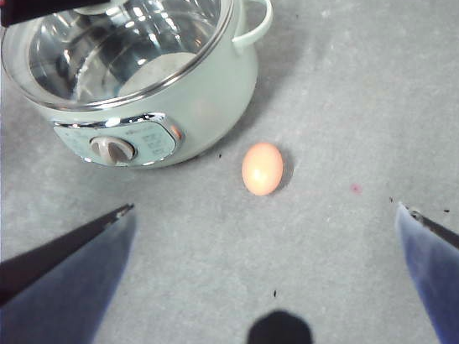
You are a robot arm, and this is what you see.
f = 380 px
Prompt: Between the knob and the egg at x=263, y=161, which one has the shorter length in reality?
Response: The knob

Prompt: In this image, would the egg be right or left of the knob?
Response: Right

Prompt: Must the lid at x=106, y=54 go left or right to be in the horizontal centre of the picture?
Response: Right

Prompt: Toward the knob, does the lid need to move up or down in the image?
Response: Down

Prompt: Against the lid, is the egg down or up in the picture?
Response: Down

